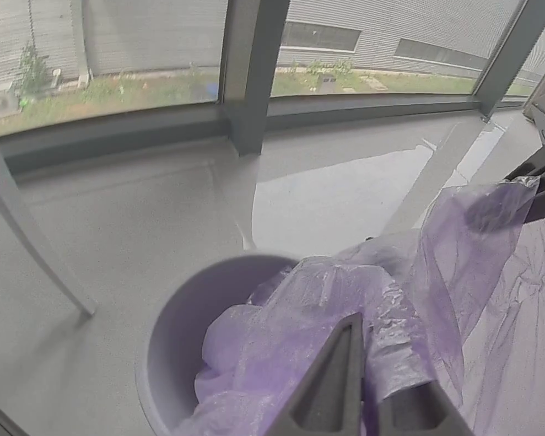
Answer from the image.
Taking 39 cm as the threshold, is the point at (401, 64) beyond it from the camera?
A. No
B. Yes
B
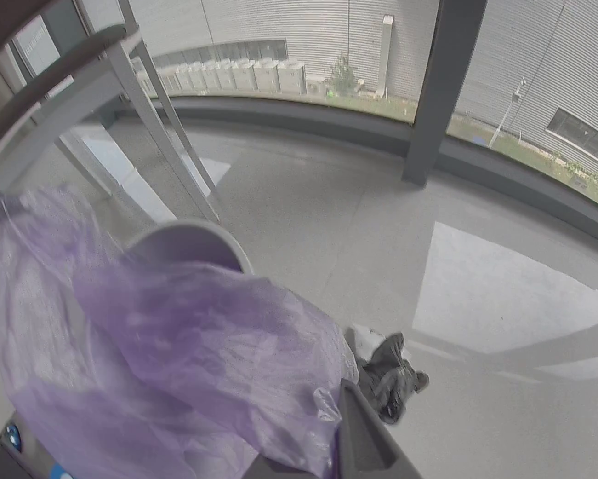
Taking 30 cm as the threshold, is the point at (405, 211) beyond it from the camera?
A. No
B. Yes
B
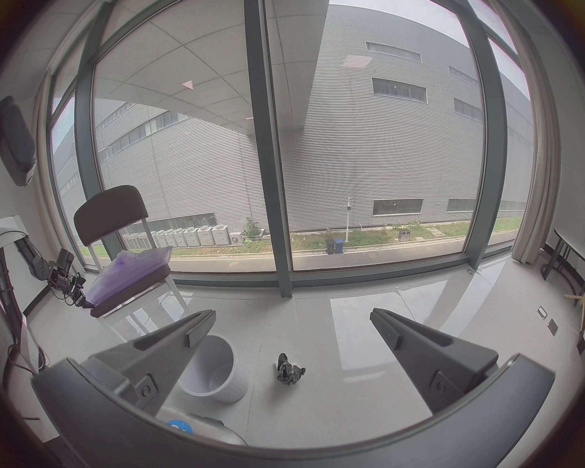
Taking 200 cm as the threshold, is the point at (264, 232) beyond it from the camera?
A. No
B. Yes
A
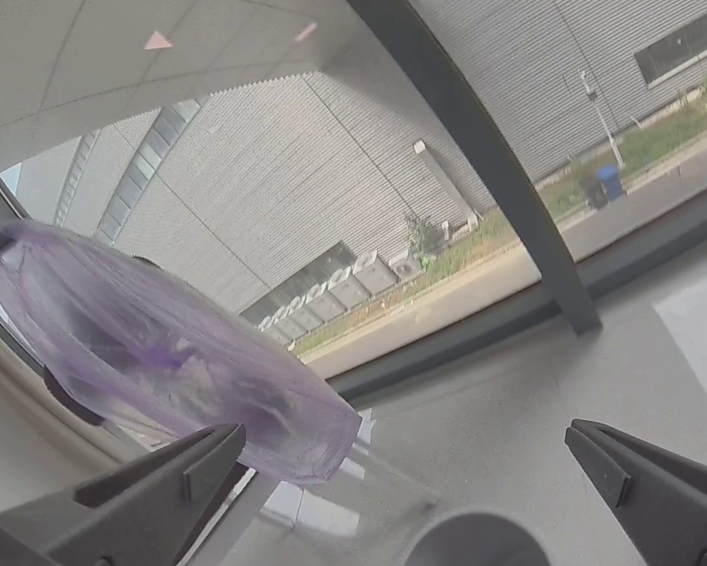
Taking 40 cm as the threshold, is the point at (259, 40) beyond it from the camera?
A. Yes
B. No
A
